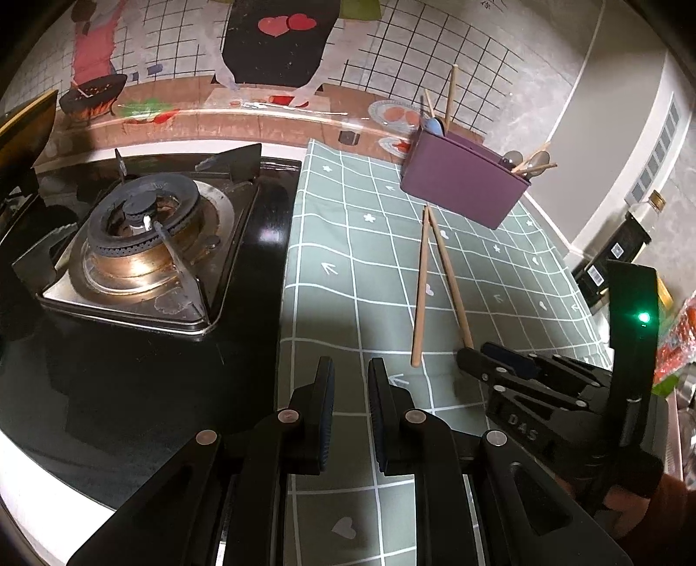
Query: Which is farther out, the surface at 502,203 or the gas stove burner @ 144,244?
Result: Looks like the surface at 502,203.
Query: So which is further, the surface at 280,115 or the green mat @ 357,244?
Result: The more distant is the surface at 280,115.
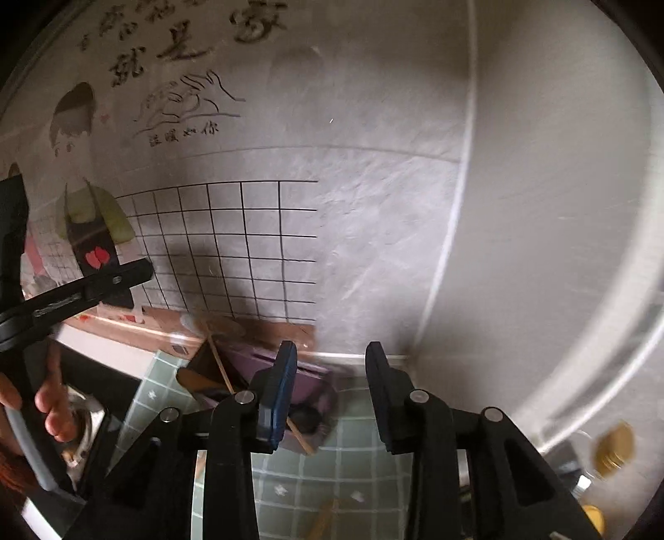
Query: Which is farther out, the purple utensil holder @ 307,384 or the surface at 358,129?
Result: Looks like the purple utensil holder @ 307,384.
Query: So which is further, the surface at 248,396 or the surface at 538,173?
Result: The more distant is the surface at 538,173.
